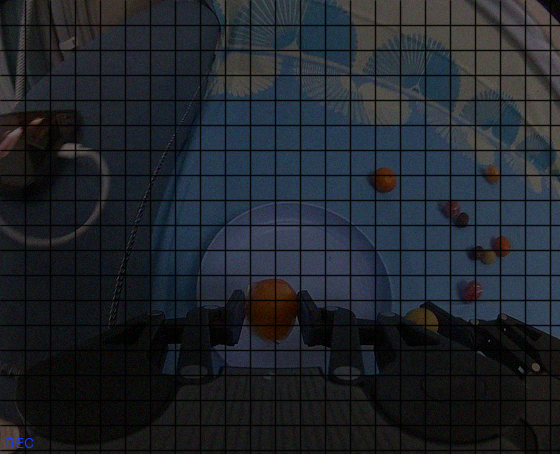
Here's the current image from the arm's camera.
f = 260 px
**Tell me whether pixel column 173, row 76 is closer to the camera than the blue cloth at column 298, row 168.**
Yes

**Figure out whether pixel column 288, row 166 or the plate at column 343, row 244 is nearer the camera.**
The plate at column 343, row 244

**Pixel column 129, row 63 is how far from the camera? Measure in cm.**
Around 21.8 centimetres

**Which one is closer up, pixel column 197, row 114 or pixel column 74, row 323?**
Pixel column 74, row 323

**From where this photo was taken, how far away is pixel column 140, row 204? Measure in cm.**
Around 24.2 centimetres

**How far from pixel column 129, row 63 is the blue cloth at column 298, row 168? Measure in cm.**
Around 26.9 centimetres

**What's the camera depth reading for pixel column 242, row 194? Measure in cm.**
Around 32.5 centimetres

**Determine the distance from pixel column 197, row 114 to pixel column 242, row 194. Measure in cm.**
Around 18.1 centimetres

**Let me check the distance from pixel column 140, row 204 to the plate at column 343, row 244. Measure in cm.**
Around 23.1 centimetres

